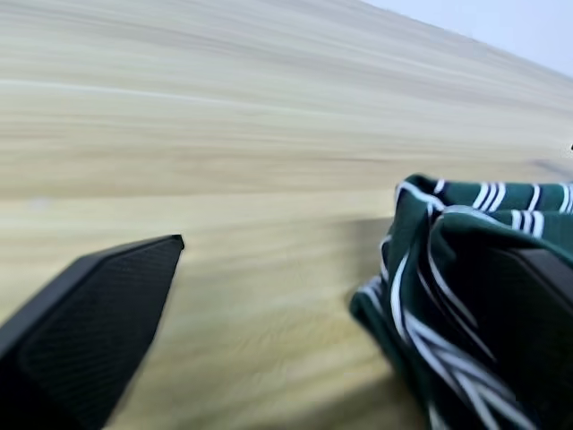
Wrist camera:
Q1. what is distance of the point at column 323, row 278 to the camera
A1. I'd say 4.6 in.

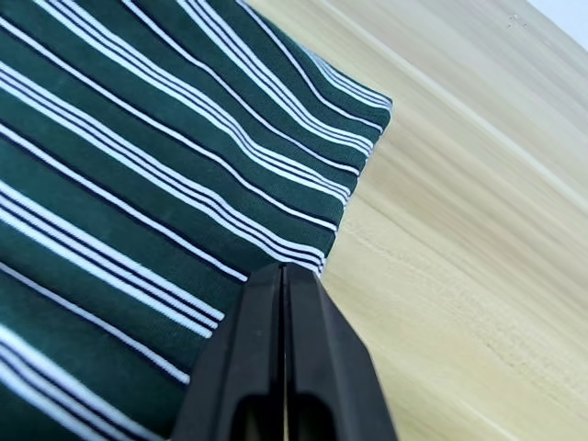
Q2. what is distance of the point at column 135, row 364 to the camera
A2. I'd say 2.7 in.

